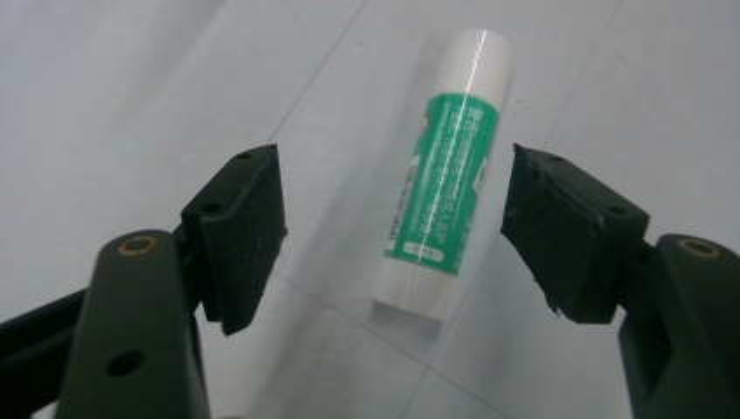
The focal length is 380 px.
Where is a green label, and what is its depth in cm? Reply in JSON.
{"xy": [433, 220], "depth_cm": 11.5}
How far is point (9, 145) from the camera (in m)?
0.144
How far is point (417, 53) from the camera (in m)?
0.153
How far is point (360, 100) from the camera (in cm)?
14.9
